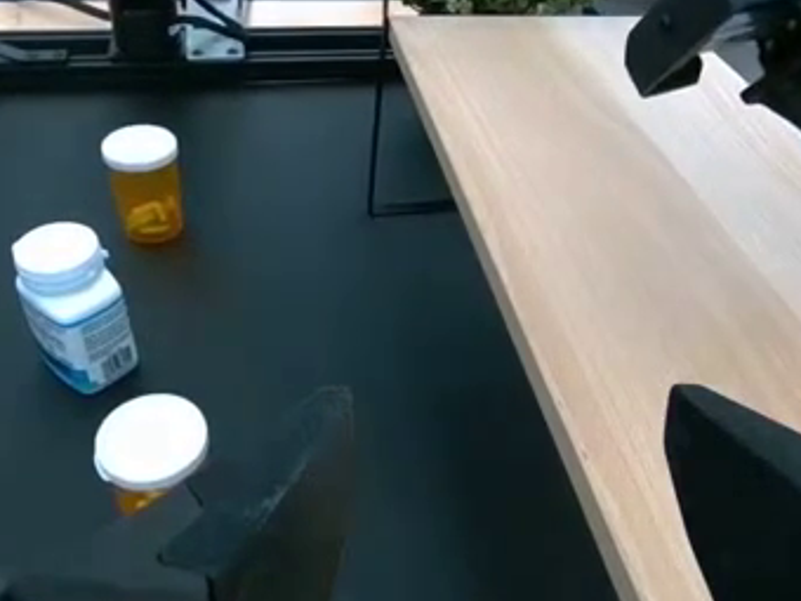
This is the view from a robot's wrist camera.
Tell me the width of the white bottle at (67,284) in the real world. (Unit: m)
0.047
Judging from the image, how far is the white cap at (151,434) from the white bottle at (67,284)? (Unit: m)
0.104
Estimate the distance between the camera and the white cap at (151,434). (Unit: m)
0.315
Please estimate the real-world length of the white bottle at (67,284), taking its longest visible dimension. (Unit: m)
0.090
